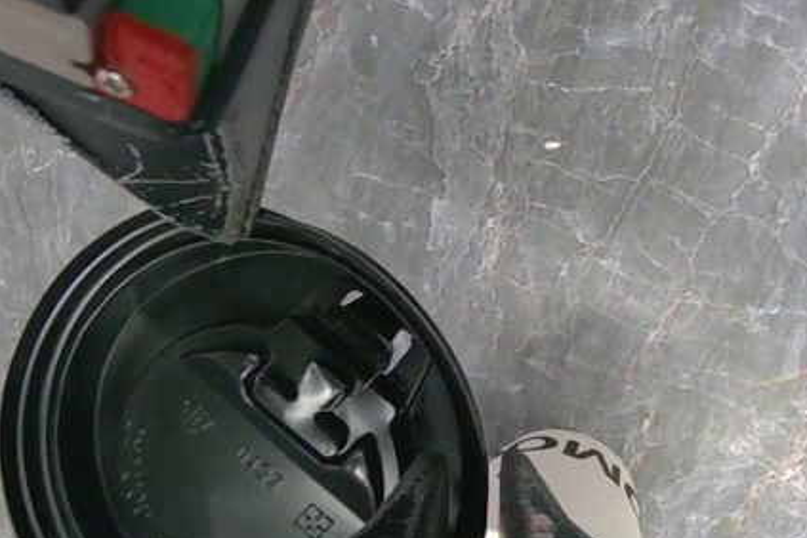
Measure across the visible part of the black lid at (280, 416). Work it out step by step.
Physical size ≈ 8.9 cm
Endpoints: (2, 414), (477, 419)
Size in pixels = √((477 − 2)² + (419 − 414)²) = 475 px
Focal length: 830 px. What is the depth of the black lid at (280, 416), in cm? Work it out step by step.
Depth = focal length × physical size ÷ size in pixels = 830 × 8.9 ÷ 475 = 15.6 cm
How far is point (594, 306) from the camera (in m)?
0.306
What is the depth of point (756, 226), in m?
0.284
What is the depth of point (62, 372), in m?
0.153
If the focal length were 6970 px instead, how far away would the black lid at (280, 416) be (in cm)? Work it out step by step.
Depth = focal length × physical size ÷ size in pixels = 6970 × 8.9 ÷ 475 = 130.6 cm
